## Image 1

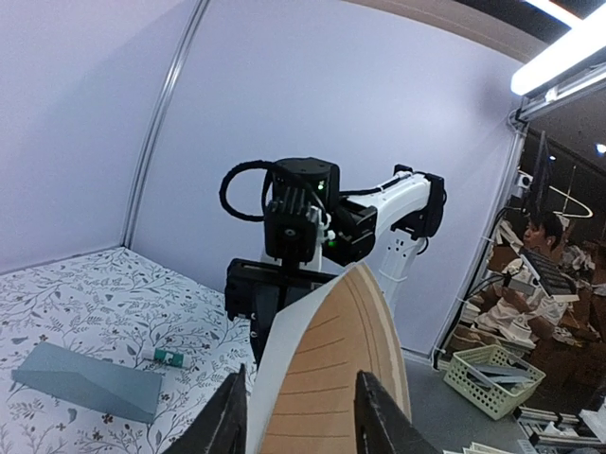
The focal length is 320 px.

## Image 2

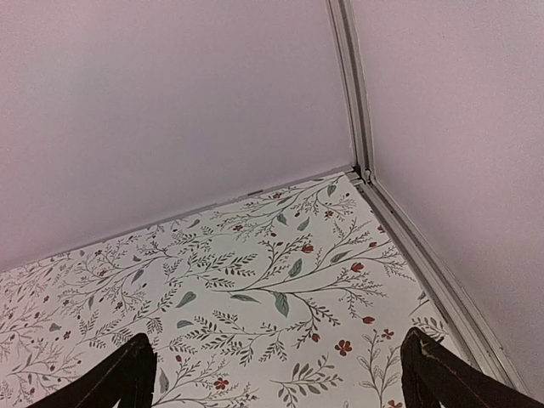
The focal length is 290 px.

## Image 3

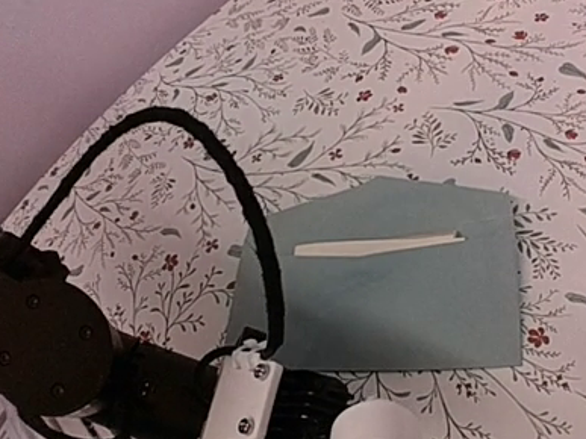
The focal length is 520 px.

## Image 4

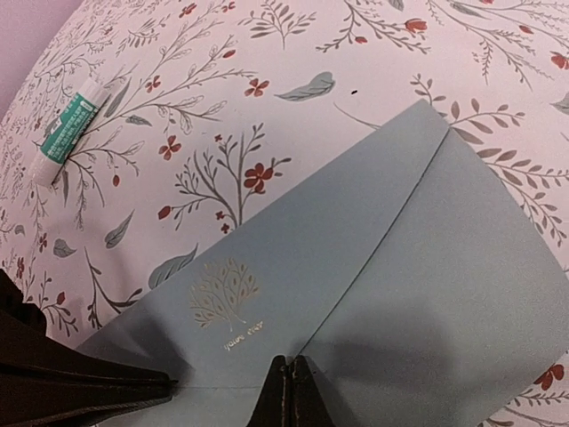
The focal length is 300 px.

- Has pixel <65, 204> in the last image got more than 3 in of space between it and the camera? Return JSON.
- {"answer": true}
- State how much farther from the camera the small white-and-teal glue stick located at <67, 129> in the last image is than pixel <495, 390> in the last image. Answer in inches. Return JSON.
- {"answer_in": 4.0}
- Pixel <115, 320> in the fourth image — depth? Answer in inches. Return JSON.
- {"answer_in": 5.0}
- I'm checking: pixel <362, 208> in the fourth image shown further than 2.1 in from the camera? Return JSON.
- {"answer": true}
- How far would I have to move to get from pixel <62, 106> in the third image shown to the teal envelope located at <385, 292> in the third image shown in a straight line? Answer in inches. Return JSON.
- {"answer_in": 24.0}
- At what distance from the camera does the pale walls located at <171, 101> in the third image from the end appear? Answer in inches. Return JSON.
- {"answer_in": 17.4}
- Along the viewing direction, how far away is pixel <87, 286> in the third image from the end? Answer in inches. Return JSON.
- {"answer_in": 16.6}
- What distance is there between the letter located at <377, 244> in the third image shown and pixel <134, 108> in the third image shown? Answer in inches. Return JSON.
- {"answer_in": 18.3}
